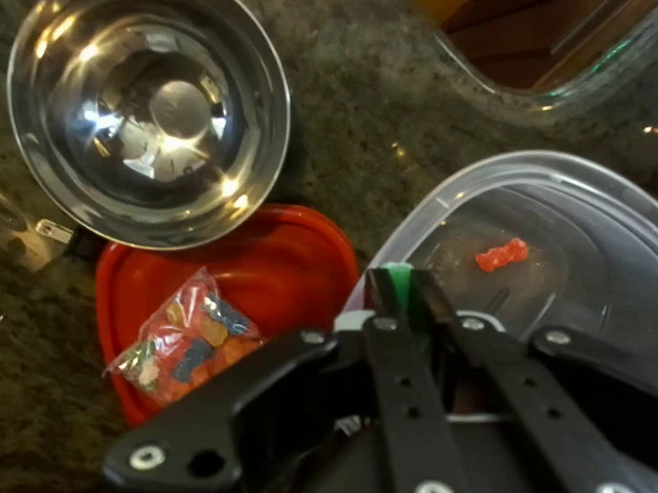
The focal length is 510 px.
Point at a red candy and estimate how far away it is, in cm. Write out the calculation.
Pixel: (502, 255)
Opposite edges: (478, 266), (527, 245)
Span in the image = sqrt((527 - 478)^2 + (266 - 245)^2) = 53 px
Real span: about 3.0 cm
Depth = focal length * real span / span in the image = 510 * 3.0 / 53 = 28.9 cm
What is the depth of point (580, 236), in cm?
26.8
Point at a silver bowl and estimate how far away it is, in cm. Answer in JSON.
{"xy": [179, 111], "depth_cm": 26.0}
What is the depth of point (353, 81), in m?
0.28
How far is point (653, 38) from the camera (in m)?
0.28
